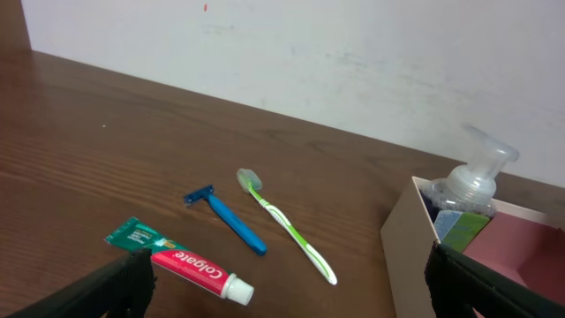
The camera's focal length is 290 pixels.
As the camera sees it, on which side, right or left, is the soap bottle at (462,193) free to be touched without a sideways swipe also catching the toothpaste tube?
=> right
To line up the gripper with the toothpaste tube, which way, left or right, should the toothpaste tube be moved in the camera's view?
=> right
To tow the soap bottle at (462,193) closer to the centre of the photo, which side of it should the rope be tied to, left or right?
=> left
